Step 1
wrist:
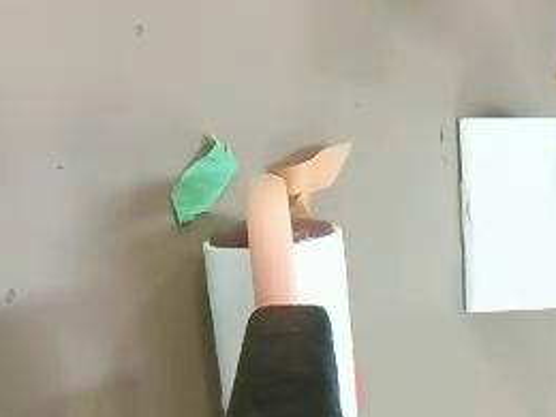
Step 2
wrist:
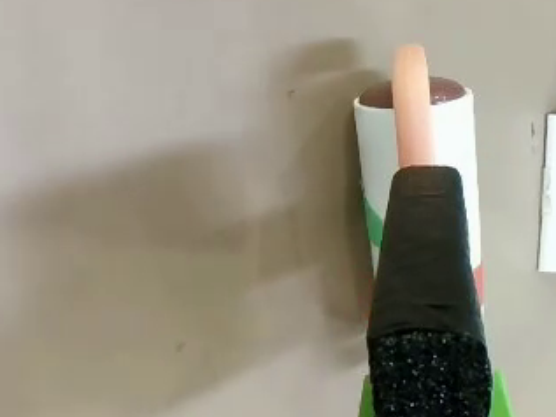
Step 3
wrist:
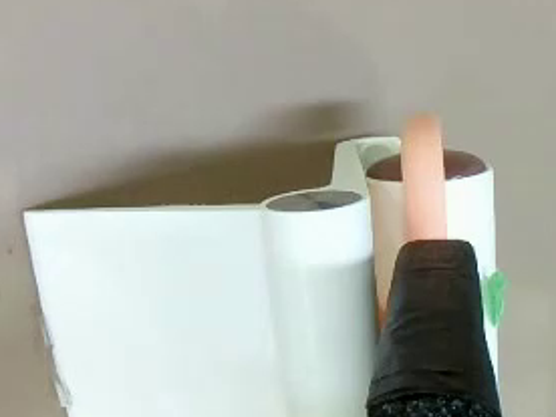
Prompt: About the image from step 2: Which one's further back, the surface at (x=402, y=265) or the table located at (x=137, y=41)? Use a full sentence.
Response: Comparing how far the surface at (x=402, y=265) and the table located at (x=137, y=41) are from the camera, the farther is the table located at (x=137, y=41).

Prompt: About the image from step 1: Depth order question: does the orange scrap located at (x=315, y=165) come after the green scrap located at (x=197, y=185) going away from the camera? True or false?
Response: true

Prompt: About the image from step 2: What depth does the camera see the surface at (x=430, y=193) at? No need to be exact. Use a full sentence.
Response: The depth at the surface at (x=430, y=193) is 15 centimeters.

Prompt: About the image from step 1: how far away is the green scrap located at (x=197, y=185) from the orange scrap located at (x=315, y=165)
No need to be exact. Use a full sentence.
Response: The distance separating the orange scrap located at (x=315, y=165) and the green scrap located at (x=197, y=185) is roughly 6 centimeters.

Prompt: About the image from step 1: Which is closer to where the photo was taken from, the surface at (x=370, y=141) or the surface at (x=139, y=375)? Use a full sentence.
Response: In the depth comparison of the surface at (x=370, y=141) and the surface at (x=139, y=375), the closer one is the surface at (x=139, y=375).

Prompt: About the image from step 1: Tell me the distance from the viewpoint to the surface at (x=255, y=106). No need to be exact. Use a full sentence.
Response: The distance between the lens and the surface at (x=255, y=106) is 29 centimeters.

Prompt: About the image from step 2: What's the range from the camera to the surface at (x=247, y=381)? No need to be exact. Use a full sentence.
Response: The camera sees the surface at (x=247, y=381) at a depth of 24 centimeters.

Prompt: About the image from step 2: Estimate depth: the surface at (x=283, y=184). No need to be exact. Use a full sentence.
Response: From the lens, the surface at (x=283, y=184) is about 23 centimeters away.

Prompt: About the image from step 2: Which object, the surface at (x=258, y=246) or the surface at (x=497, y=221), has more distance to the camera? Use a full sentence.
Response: As for the surface at (x=258, y=246) and the surface at (x=497, y=221), the farther away is the surface at (x=497, y=221).

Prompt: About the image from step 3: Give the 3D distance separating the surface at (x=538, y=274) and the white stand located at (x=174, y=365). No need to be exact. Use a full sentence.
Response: Between the surface at (x=538, y=274) and the white stand located at (x=174, y=365), the distance is 20 centimeters.

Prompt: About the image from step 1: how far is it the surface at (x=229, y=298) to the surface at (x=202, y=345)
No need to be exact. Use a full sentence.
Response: The Euclidean distance from the surface at (x=229, y=298) to the surface at (x=202, y=345) measures 3 centimeters.

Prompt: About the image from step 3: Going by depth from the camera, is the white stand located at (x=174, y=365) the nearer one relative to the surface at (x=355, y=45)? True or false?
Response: true

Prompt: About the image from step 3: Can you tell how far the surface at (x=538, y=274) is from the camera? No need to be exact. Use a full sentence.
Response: The estimated depth of the surface at (x=538, y=274) from the camera is 33 centimeters.

